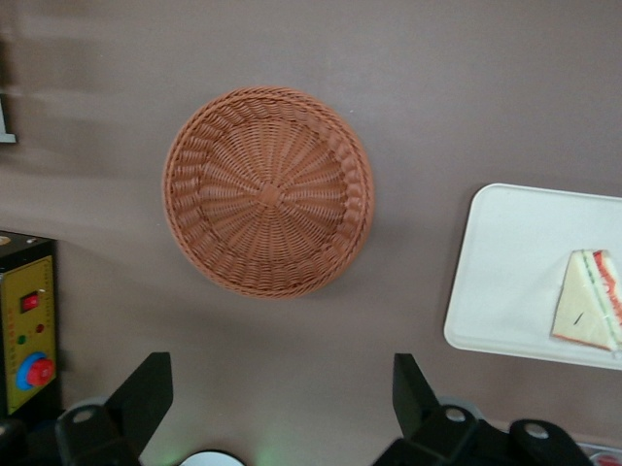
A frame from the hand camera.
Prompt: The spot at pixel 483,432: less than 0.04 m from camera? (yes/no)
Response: No

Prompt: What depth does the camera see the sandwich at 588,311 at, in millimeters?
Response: 522 mm

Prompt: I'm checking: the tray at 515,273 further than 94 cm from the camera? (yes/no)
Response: No

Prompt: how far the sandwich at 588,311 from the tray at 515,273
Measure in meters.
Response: 0.102 m

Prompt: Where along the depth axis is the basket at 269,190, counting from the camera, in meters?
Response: 0.554 m

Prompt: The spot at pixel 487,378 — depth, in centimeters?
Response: 61.9 cm

